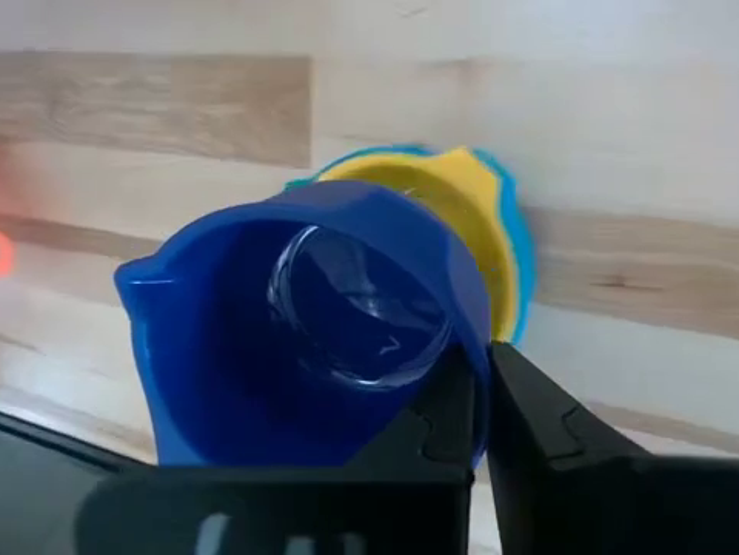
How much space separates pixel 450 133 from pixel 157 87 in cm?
14.9

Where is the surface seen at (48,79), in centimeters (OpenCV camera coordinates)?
(-16.8, -10.4, 28.1)

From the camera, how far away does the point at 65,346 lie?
1.065 ft

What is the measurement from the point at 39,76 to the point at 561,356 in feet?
0.985

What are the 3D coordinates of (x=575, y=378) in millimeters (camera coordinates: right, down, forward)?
(82, 40, 191)

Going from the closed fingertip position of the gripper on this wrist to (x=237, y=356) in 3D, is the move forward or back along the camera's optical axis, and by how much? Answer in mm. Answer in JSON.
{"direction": "forward", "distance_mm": 29}

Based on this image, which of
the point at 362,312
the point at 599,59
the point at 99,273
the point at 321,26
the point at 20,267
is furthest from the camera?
the point at 20,267

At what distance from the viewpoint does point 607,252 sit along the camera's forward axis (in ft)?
0.578

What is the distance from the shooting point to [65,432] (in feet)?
1.130

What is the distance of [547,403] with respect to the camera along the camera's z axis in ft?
0.239

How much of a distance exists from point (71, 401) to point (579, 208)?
32.5cm

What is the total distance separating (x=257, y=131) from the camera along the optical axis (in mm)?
232

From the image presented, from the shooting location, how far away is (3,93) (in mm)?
297

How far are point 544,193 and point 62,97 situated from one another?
0.254m

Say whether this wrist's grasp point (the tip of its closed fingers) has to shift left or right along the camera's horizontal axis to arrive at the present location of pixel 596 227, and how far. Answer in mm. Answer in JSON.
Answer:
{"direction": "right", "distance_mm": 62}

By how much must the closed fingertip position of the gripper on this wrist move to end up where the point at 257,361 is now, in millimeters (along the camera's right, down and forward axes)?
(-52, 3, 32)

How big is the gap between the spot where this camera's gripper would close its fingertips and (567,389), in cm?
10.6

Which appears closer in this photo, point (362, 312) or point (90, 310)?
point (362, 312)

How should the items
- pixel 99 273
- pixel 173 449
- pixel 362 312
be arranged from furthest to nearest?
1. pixel 99 273
2. pixel 362 312
3. pixel 173 449

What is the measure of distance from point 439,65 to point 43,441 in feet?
1.155

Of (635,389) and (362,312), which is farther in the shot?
(635,389)

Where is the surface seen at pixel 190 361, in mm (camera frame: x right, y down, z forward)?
(-43, 20, 126)

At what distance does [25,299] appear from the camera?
0.331 metres

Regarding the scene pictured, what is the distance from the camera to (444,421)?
0.226 feet

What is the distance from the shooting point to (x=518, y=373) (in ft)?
0.280

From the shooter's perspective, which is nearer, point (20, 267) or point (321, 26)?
point (321, 26)

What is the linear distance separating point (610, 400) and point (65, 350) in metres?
0.313
